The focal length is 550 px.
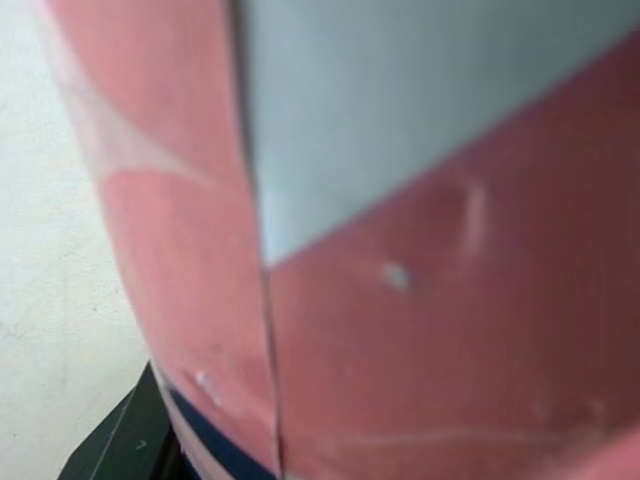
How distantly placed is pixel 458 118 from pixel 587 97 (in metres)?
0.051

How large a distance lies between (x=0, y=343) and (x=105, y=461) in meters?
0.074

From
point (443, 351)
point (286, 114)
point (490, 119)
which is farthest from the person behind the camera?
point (286, 114)

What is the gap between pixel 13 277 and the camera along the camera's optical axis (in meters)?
0.130

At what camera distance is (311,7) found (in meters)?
0.116

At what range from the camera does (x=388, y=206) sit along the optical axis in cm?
6.0

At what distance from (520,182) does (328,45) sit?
0.209 ft

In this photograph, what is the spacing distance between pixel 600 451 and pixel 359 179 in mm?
43

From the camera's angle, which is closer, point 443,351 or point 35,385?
point 443,351

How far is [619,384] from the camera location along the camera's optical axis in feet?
0.173

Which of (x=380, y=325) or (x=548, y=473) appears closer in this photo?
(x=380, y=325)

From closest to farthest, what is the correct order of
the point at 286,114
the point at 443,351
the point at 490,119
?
the point at 443,351 → the point at 490,119 → the point at 286,114

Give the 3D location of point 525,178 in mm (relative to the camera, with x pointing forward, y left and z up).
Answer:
(61, -23, 7)

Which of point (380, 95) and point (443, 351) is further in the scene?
point (380, 95)

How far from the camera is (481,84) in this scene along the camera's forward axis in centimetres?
6.7

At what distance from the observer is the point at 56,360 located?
12.2 cm

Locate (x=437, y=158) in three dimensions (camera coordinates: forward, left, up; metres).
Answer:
(0.068, -0.015, 0.010)

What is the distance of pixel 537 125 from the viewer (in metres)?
0.082

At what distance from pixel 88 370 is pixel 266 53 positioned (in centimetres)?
7.8

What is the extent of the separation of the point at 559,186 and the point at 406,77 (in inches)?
0.93

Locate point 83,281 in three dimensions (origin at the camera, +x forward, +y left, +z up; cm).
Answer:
(12.8, 5.3, -0.9)

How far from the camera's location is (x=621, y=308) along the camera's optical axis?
55 millimetres

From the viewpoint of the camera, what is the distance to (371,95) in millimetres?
79
